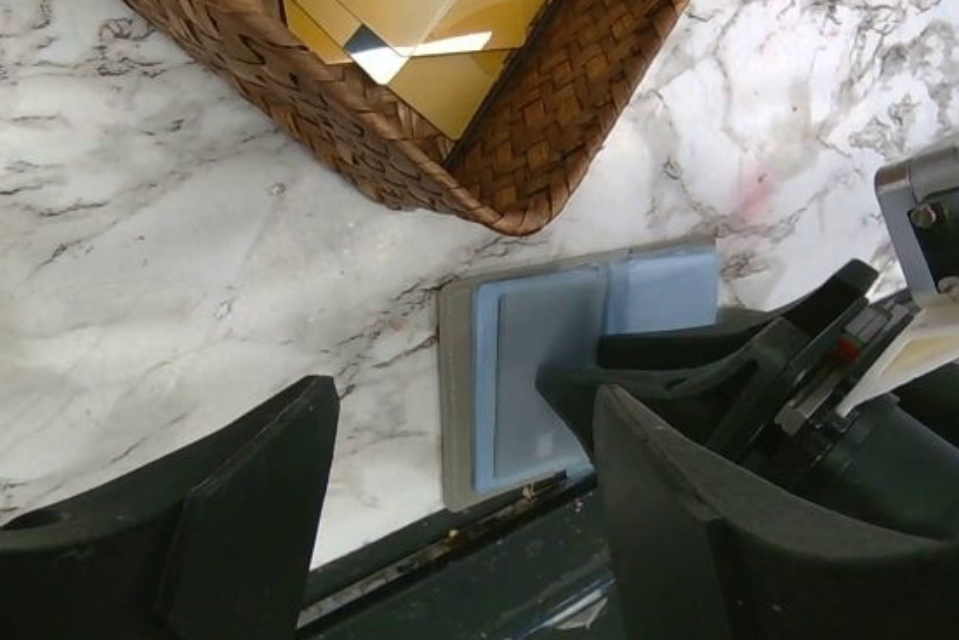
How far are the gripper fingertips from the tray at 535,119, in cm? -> 11.6
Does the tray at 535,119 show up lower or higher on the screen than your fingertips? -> higher
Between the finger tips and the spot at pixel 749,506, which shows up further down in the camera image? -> the spot at pixel 749,506
